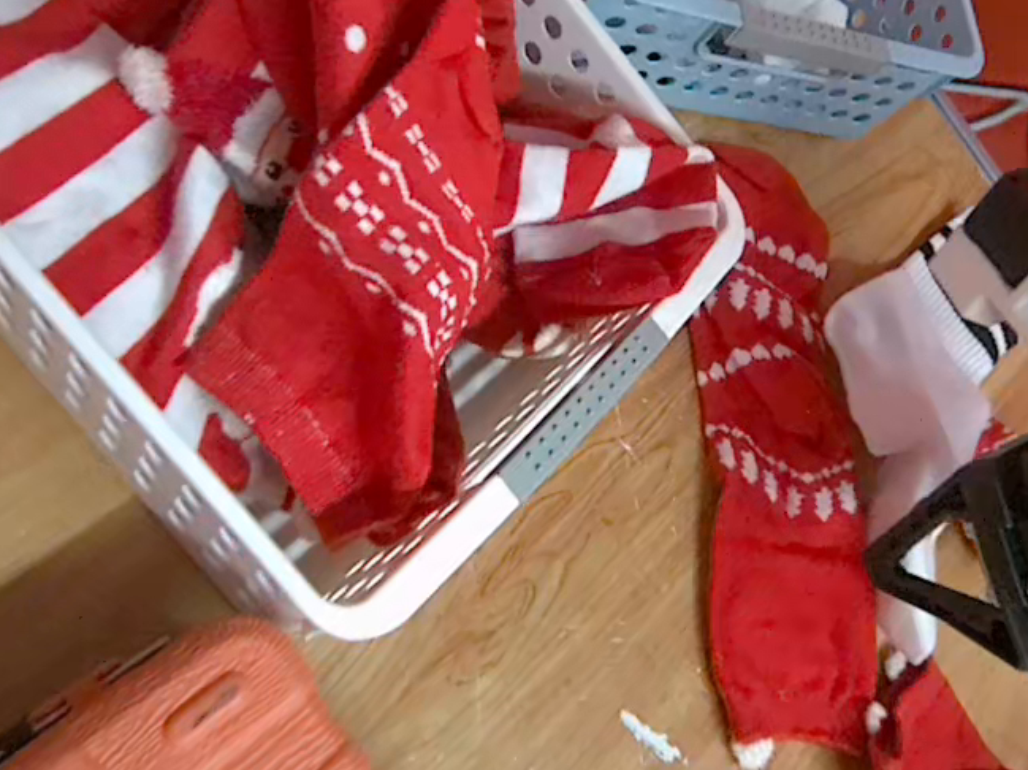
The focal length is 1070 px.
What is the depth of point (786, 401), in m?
0.46
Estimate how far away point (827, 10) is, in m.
0.48
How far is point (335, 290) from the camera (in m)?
0.31
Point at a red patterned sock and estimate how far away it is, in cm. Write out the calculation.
Pixel: (789, 531)
Edges: (763, 155), (798, 738)
Size in pixels = sqrt((798 - 763)^2 + (738 - 155)^2) = 584 px
Physical size ≈ 25.0 cm
Depth = focal length * physical size / size in pixels = 1070 * 25.0 / 584 = 45.8 cm
